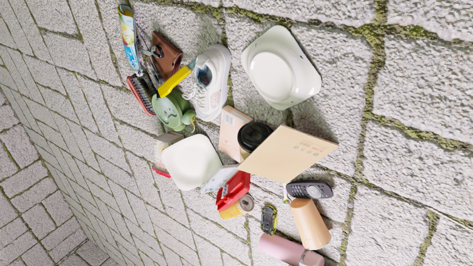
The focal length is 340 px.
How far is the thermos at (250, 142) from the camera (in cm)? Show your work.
Edges: (240, 162), (272, 129)
Actual size across the line of sight ≈ 11.5 cm
Apparent size = √((272 - 240)² + (162 - 129)²) = 46 px
Depth = focal length × actual size / apparent size = 340 × 11.5 / 46 = 85.0 cm
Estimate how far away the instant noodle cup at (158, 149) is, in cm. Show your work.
Edges: (171, 131), (157, 173)
Actual size across the line of sight ≈ 14.6 cm
Apparent size = √((171 - 157)² + (173 - 131)²) = 44 px
Depth = focal length × actual size / apparent size = 340 × 14.6 / 44 = 112.8 cm
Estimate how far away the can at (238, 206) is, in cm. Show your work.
Edges: (221, 218), (253, 198)
Actual size across the line of sight ≈ 12.0 cm
Apparent size = √((253 - 221)² + (218 - 198)²) = 38 px
Depth = focal length × actual size / apparent size = 340 × 12.0 / 38 = 107.4 cm
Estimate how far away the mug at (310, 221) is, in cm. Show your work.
Edges: (303, 198), (319, 249)
Actual size across the line of sight ≈ 13.8 cm
Apparent size = √((319 - 303)² + (249 - 198)²) = 53 px
Depth = focal length × actual size / apparent size = 340 × 13.8 / 53 = 88.5 cm
